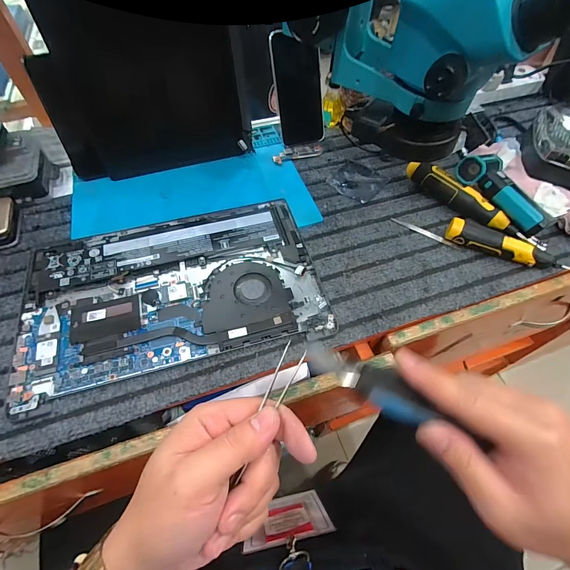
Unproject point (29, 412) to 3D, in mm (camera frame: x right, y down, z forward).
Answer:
(-262, 131, 336)

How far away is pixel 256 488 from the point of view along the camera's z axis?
0.208 m

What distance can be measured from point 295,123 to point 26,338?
501mm

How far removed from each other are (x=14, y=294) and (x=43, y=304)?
4.9 centimetres

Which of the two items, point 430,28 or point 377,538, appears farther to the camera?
point 377,538

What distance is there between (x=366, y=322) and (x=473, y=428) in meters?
0.194

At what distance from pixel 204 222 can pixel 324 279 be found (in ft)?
0.632

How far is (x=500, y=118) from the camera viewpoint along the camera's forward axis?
626mm

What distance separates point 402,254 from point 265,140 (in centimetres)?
31.9

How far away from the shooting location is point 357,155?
575 millimetres

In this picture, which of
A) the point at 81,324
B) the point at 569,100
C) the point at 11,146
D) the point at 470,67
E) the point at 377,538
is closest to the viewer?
the point at 470,67

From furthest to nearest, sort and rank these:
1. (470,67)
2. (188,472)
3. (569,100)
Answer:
(569,100) > (470,67) > (188,472)

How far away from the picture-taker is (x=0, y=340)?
382mm

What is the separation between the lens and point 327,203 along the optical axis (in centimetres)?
50.7

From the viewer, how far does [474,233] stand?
44.2cm

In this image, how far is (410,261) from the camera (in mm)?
447

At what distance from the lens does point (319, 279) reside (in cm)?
42.0

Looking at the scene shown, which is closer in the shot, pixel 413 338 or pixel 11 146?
pixel 413 338

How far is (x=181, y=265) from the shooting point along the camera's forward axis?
0.431 metres

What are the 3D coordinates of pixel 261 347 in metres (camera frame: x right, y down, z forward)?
(-0.028, 0.072, 0.379)

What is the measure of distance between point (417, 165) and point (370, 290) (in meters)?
0.222

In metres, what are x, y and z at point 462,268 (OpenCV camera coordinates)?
(0.239, -0.023, 0.442)

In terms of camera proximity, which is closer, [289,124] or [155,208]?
[155,208]
